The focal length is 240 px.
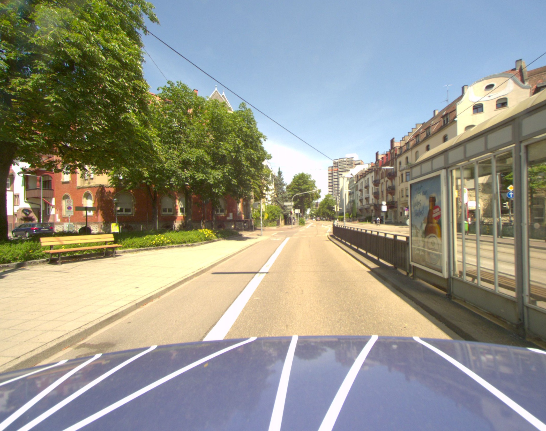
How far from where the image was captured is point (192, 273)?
24.7 ft

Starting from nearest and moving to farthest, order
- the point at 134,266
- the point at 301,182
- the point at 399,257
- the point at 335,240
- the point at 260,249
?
1. the point at 399,257
2. the point at 134,266
3. the point at 260,249
4. the point at 335,240
5. the point at 301,182

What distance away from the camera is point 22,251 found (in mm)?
8125

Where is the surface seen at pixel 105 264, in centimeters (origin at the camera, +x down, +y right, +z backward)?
(171, -569, -870)

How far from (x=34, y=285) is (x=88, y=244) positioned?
9.54 ft

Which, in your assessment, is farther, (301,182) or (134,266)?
(301,182)

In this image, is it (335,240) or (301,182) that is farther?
(301,182)

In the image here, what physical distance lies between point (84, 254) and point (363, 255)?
389 inches

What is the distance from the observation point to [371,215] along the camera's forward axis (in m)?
67.6

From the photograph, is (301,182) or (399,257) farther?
(301,182)

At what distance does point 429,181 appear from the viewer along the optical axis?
415cm

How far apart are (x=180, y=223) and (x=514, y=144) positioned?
107 feet

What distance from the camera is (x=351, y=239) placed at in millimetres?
11396

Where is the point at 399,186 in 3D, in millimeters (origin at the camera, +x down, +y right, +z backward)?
(-6603, 28891, -50860)

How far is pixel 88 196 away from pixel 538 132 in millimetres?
34626

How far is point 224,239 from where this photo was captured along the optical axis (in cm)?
1776

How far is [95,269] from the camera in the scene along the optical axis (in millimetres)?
8088

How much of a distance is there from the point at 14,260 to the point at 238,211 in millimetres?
29880

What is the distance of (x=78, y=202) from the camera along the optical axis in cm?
2867

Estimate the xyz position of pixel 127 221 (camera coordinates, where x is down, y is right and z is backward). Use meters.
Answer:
(0.65, -16.14, -28.22)

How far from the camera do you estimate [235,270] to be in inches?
325

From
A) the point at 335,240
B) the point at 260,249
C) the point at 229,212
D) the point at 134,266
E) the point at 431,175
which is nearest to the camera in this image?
the point at 431,175

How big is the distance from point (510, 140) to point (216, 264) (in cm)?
849
